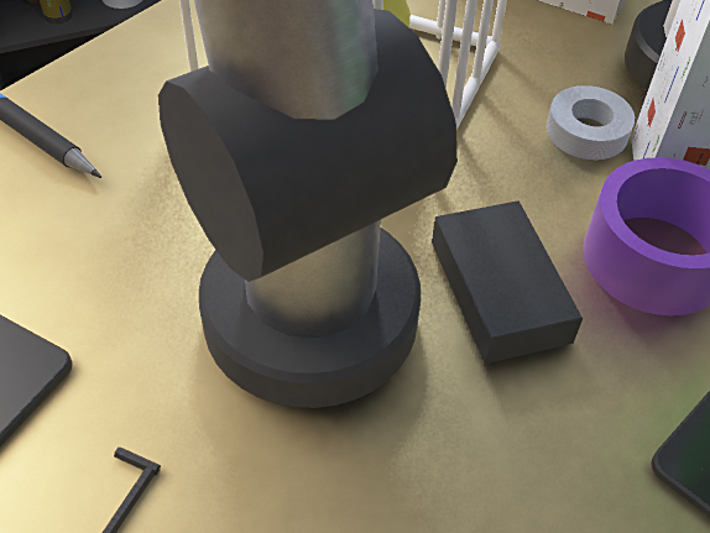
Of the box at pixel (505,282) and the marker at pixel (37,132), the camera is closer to the box.
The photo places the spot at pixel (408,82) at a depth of 40.9 cm.
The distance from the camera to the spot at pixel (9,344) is 52.9 cm.
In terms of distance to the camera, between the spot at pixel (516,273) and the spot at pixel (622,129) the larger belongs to the spot at pixel (622,129).
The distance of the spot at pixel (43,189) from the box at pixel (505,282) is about 32.7 cm.
